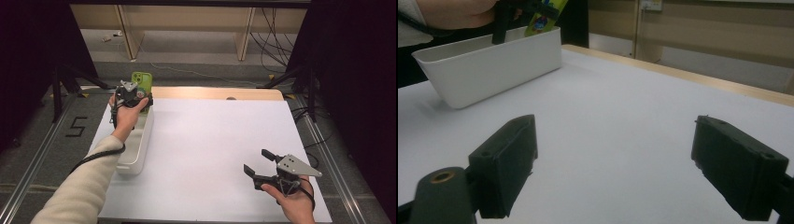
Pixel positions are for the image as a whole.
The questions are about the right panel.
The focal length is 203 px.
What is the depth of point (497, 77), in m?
0.39
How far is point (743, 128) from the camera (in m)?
0.30
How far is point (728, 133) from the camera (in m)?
0.08
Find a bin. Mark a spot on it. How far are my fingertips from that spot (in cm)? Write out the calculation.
Where the fingertips would meet: pixel (611, 127), depth ≈ 11.2 cm
Bin: pixel (486, 65), depth ≈ 36.8 cm
Ahead = object depth - fingertip depth = 36.8 - 11.2 = 25.6 cm
Right of the fingertips ≈ -20.8 cm
Down from the fingertips ≈ -9.4 cm
Distance = √(ahead² + right² + down²) = √(25.6² + (-20.8)² + (-9.4)²) = 34.3 cm
